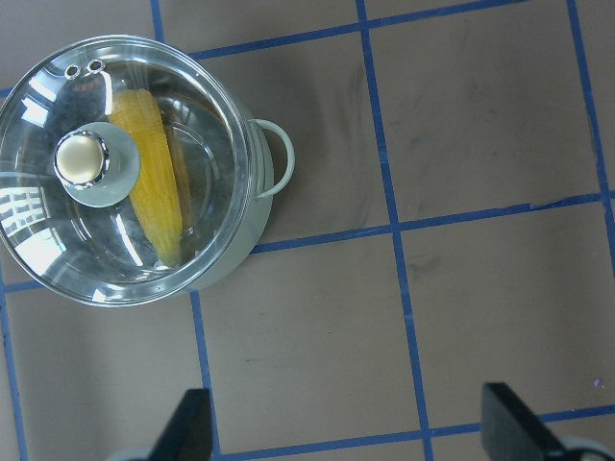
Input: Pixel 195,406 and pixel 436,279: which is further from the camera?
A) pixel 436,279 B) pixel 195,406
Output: A) pixel 436,279
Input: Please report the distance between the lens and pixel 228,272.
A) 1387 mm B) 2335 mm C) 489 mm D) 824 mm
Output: C) 489 mm
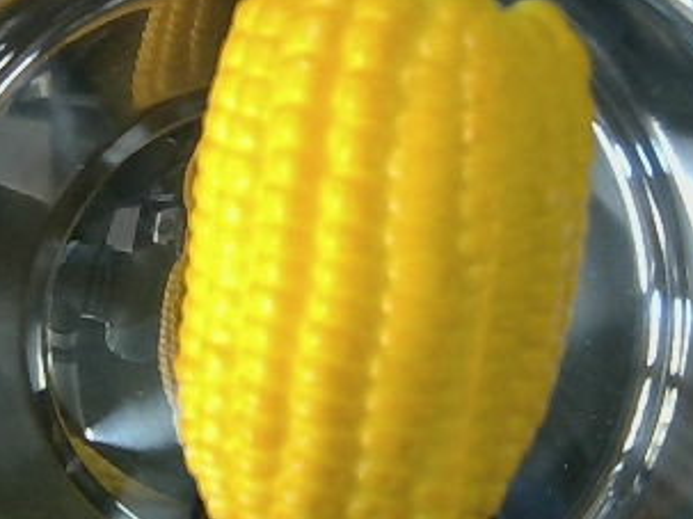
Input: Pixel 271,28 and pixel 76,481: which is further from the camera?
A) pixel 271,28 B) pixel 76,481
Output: B) pixel 76,481
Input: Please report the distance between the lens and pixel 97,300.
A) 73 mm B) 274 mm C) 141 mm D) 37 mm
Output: B) 274 mm
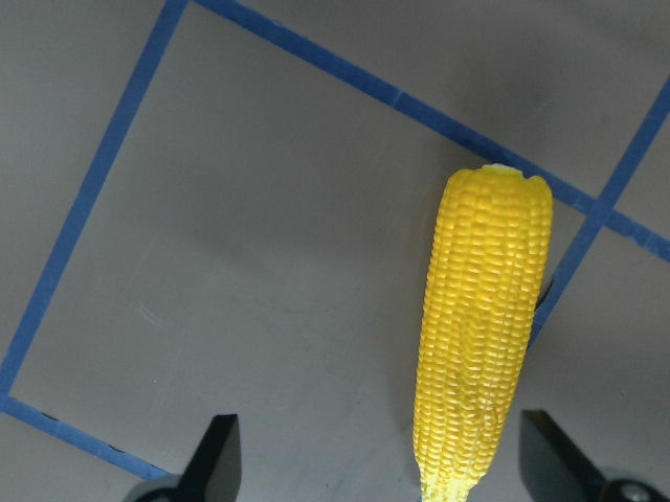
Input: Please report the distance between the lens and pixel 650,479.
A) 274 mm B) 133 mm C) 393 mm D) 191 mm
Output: A) 274 mm
